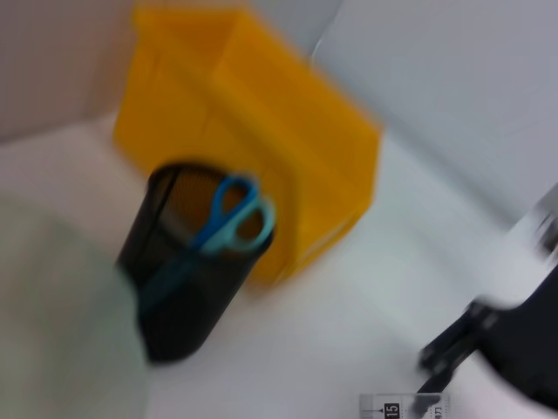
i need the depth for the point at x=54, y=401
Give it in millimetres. It's 294 millimetres away.
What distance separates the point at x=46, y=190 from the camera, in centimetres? It's about 40.4 centimetres away.
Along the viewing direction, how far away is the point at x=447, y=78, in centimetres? It's roughly 76.2 centimetres from the lens.
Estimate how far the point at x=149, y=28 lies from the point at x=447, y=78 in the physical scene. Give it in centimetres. Around 49.9 centimetres, point to point.
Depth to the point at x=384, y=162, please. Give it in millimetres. That's 704 millimetres.
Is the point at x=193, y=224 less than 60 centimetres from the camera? Yep.
